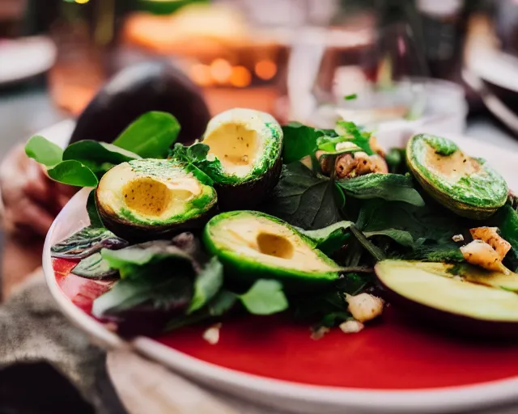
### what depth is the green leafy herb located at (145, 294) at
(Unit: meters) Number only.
0.412

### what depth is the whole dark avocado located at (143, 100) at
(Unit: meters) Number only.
0.661

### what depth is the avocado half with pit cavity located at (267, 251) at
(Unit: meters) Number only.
0.437

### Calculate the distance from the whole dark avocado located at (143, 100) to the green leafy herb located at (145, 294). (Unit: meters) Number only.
0.279

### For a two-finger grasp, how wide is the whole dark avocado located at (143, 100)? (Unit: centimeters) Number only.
6.5

